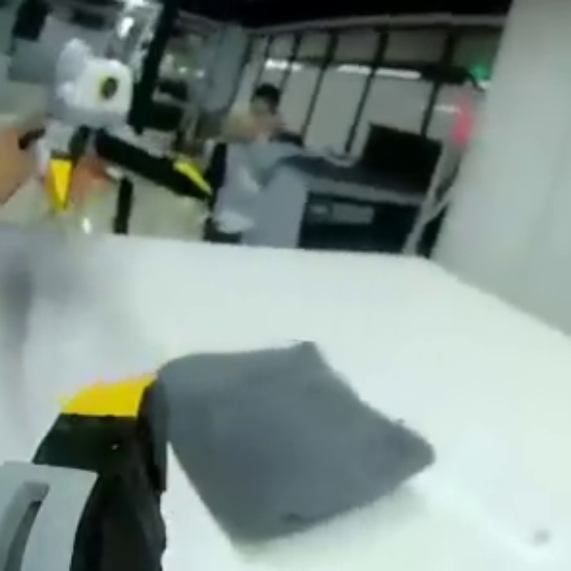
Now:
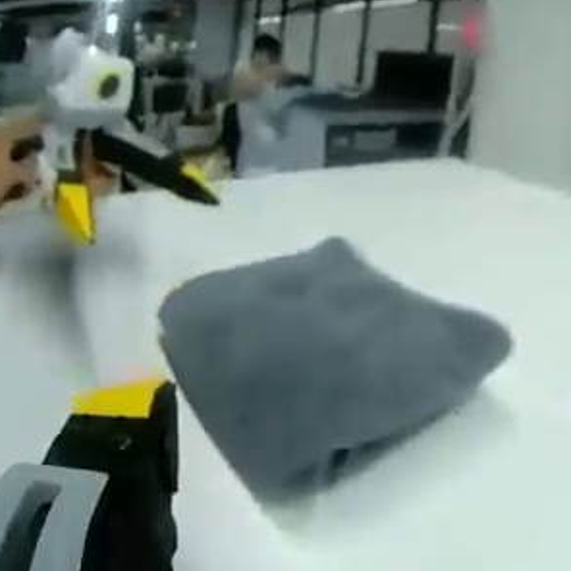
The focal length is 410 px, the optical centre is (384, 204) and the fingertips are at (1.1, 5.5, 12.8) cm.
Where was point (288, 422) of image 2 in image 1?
[256, 485]
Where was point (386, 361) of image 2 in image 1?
[334, 450]
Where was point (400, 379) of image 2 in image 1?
[343, 467]
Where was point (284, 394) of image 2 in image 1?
[252, 462]
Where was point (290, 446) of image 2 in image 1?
[255, 503]
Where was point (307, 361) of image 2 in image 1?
[275, 444]
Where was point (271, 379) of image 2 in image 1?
[247, 452]
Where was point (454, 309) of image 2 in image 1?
[390, 421]
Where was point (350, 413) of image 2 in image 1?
[302, 487]
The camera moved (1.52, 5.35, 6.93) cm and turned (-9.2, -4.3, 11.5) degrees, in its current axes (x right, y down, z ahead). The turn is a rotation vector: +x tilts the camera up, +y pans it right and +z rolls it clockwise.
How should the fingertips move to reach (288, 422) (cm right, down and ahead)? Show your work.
In image 1: (256, 485)
Lens distortion: too large to triangulate
Depth by eye ≈ 18.3 cm
Right of the camera ≈ -4.9 cm
Down from the camera ≈ 11.1 cm
Offset = (right, down, depth) − fingertips = (-4.9, 11.1, 18.3) − (1.1, 5.5, 12.8) = (-6.0, 5.6, 5.5) cm
Between the fingers? no
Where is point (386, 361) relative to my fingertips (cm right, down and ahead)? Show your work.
In image 1: (334, 450)
Lens distortion: large, but it mostly cancels out here
Without the rotation = (334, 450) rotated by (9.2, 4.3, -11.5) degrees = (407, 369)
Disparity in x = 407 − 386 = 21 px
Pixels from centre = 407 − 384 = 23 px
Depth = (focal length × move right − pixels from centre × move ahead) ÷ disparity = (410 × 1.52 − 23 × 6.93) ÷ 21 = (623.2 − 159.39) ÷ 21 = 463.81 ÷ 21 = 22.1 cm
Right of the camera ≈ 0.1 cm
Down from the camera ≈ 9.0 cm
Offset = (right, down, depth) − fingertips = (0.1, 9.0, 22.1) − (1.1, 5.5, 12.8) = (-1.0, 3.5, 9.3) cm
Between the fingers? no
